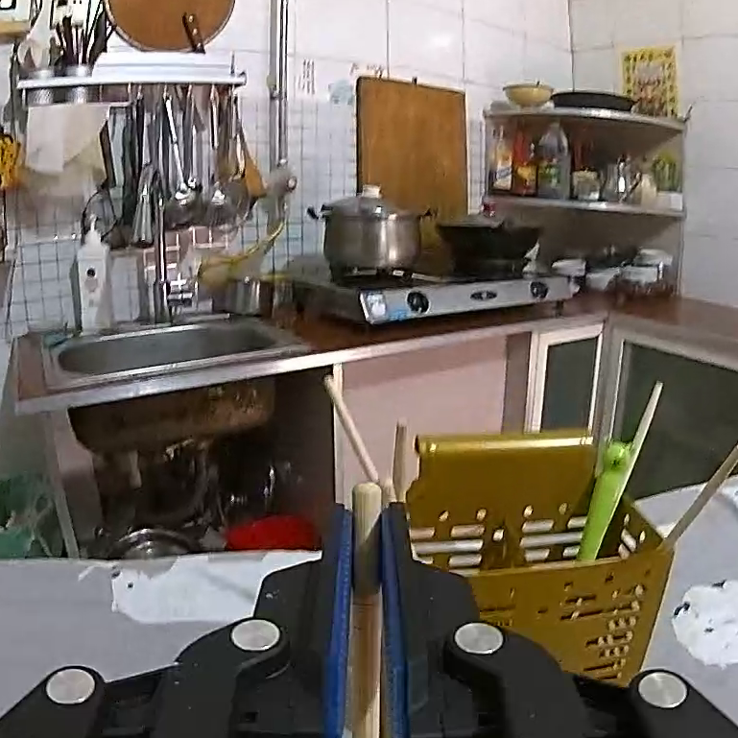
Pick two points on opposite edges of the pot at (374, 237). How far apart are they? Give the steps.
Physical size: about 22.9 cm
Edges: (324, 229), (419, 229)
Apparent size = 419 - 324 = 95 px
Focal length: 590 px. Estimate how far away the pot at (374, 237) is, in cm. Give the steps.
Distance from the camera = focal length * physical size / apparent size = 590 * 22.9 / 95 = 142.2 cm
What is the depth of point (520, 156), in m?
1.963
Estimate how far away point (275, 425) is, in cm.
142.1
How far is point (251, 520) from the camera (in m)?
1.463
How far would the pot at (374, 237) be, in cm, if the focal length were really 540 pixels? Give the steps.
Distance from the camera = focal length * physical size / apparent size = 540 * 22.9 / 95 = 130.2 cm
